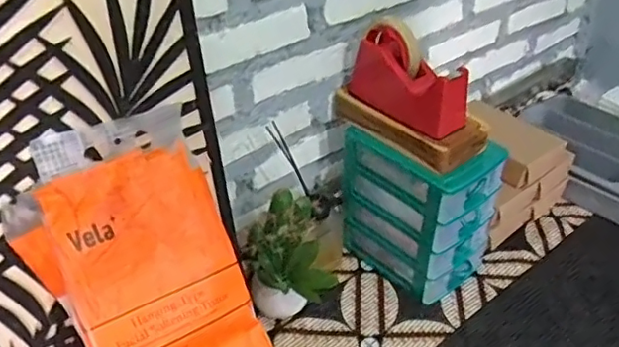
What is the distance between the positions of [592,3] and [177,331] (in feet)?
3.460

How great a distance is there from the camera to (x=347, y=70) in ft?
2.658

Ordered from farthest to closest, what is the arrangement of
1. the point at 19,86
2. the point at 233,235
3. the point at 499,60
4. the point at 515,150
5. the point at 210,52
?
the point at 499,60 → the point at 515,150 → the point at 233,235 → the point at 210,52 → the point at 19,86

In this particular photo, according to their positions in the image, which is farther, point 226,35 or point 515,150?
point 515,150

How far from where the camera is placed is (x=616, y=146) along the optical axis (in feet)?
3.472

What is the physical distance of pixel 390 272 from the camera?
0.867 m

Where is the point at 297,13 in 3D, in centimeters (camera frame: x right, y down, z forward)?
(-1.3, -19.1, 72.9)

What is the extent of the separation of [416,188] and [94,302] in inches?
15.82

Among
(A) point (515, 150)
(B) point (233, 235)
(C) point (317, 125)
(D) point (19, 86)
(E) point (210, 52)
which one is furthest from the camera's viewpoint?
(A) point (515, 150)

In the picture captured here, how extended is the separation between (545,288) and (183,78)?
56.9 cm

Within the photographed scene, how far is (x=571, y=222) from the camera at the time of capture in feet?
3.105

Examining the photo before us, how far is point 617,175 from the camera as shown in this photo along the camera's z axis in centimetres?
102.6

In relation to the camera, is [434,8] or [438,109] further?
[434,8]

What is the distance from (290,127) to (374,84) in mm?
125

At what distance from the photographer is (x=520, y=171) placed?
86.0 cm

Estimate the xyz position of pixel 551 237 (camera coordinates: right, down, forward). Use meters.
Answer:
(0.386, 0.103, 0.919)

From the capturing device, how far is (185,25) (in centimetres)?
60.9

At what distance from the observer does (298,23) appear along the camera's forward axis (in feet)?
2.413

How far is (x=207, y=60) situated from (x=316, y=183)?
298 mm

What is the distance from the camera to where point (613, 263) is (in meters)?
0.863

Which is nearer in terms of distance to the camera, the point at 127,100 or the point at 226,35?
the point at 127,100

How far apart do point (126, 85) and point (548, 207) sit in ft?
2.389

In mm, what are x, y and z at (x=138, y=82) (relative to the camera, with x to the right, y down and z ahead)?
(-166, -87, 593)
